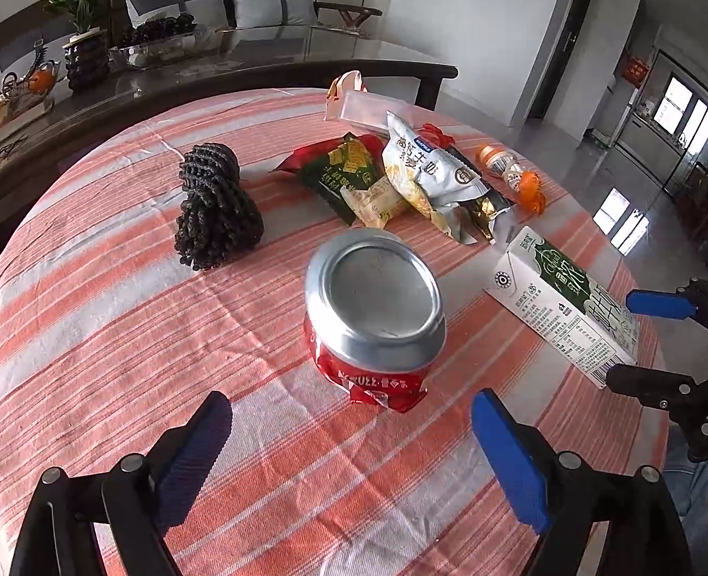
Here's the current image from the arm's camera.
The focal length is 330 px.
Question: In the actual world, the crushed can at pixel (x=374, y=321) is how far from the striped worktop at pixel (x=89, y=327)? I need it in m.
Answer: 0.170

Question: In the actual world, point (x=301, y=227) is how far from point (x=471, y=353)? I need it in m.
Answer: 0.141

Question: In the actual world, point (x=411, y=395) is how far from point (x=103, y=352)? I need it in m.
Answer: 0.165

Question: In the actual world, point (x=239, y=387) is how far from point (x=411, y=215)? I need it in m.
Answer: 0.184

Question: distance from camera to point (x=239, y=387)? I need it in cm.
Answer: 14.5

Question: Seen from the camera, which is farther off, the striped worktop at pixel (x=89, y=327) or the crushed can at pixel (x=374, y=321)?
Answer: striped worktop

